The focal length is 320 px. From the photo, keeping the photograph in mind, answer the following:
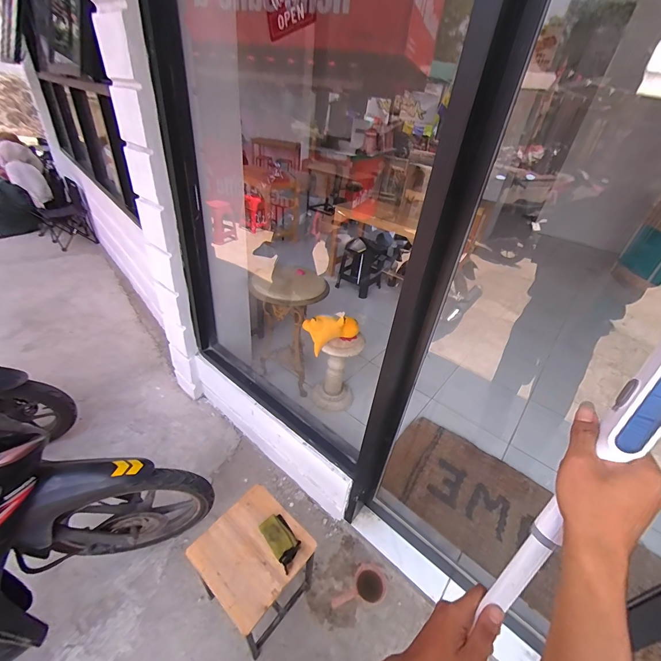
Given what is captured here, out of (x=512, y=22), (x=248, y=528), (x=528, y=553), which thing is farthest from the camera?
(x=248, y=528)

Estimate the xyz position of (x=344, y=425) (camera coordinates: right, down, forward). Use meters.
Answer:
(0.083, 0.584, 1.985)

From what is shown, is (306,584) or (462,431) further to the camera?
(462,431)

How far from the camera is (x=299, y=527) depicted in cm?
103.6

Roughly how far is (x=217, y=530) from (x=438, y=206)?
1121 millimetres

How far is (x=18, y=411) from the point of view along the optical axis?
1.478 metres

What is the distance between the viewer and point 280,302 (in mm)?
1673

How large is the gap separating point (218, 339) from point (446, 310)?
5.540 ft

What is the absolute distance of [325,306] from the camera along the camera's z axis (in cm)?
239.3

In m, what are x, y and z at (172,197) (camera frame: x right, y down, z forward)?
(-0.651, -0.547, 1.322)

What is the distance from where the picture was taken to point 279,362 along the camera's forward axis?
6.613 feet

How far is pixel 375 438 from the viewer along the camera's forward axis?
3.637 feet

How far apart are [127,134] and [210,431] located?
4.760 ft

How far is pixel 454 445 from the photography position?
175.5 centimetres

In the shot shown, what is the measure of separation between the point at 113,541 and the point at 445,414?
166.4 cm

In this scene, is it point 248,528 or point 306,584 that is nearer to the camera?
point 248,528

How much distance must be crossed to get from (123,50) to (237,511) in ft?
5.300

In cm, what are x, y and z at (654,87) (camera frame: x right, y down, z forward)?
(28.9, -21.7, 28.7)

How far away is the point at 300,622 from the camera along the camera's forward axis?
1.184 meters

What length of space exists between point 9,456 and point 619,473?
1.207 m

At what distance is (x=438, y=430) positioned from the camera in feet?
5.994

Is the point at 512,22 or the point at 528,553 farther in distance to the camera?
the point at 512,22

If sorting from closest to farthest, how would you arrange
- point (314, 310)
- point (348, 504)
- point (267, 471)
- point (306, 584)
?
1. point (306, 584)
2. point (348, 504)
3. point (267, 471)
4. point (314, 310)
